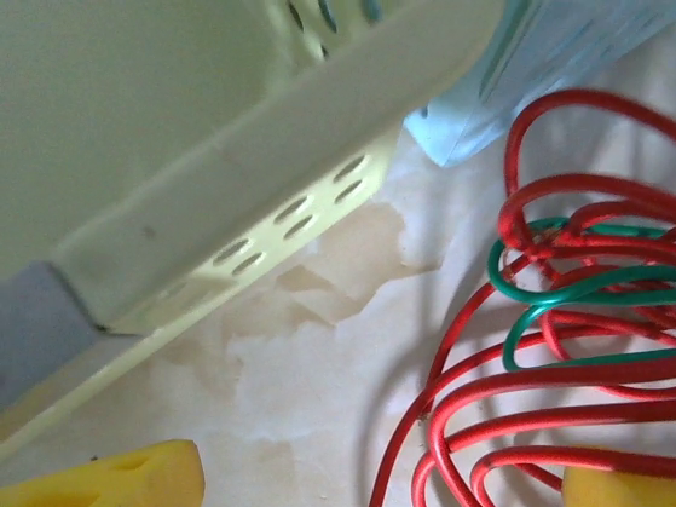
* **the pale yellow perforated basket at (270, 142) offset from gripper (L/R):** Left: 1.3 centimeters
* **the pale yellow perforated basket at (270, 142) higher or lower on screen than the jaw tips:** Higher
